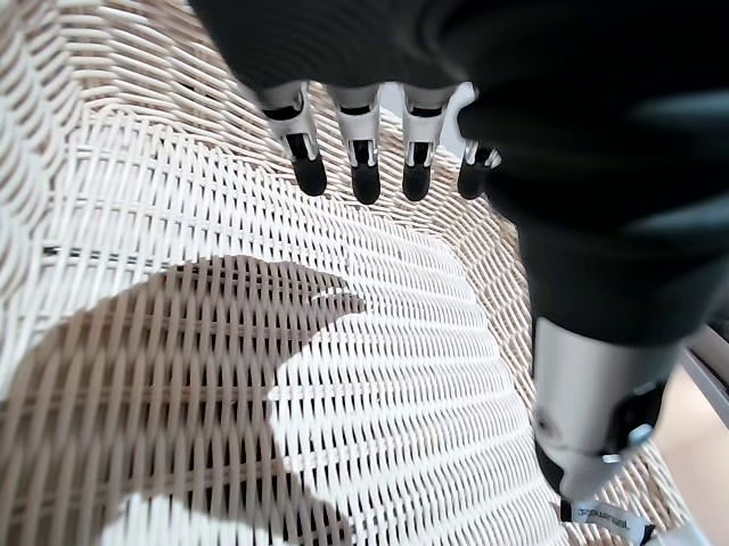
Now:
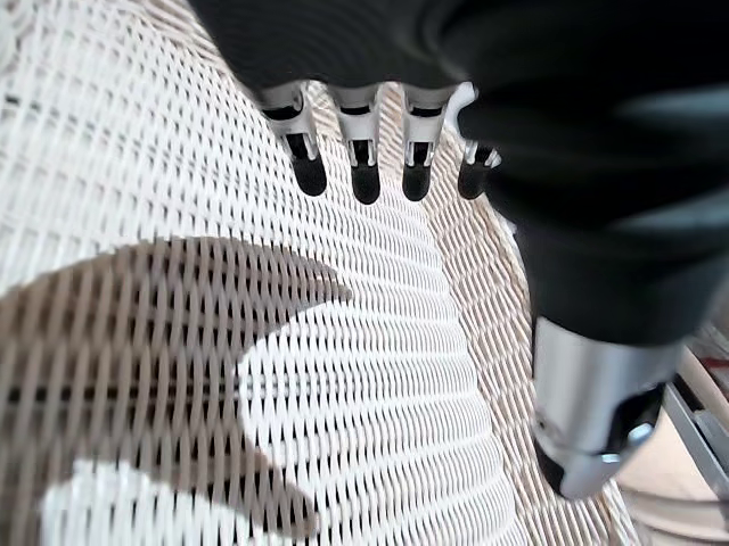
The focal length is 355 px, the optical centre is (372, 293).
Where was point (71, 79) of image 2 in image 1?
[128, 215]
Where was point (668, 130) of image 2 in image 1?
on the gripper
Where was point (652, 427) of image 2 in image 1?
on the gripper
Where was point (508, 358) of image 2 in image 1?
hidden
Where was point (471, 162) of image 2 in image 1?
on the gripper
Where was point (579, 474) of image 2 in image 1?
on the gripper
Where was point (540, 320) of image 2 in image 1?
on the gripper
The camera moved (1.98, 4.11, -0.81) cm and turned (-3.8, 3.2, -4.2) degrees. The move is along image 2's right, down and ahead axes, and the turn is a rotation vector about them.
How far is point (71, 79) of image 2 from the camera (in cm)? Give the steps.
In image 1: (128, 215)
Lens distortion: small
With the camera's turn undone = (128, 215) rotated by (3.8, -3.2, 4.2) degrees = (100, 166)
Parallax in y = 166 − 79 = 87 px
Pixels from centre = 166 − 293 = -127 px
Depth = (focal length × move down − pixels from centre × move ahead) / parallax = (355 × 4.11 − (-127) × (-0.81)) / 87 = (1459.05 − 102.87) / 87 = 1356.18 / 87 = 15.6 cm
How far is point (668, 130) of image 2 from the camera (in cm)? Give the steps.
In image 1: it moves with the camera, so can't triangulate
Estimated depth ≈ 4.3 cm
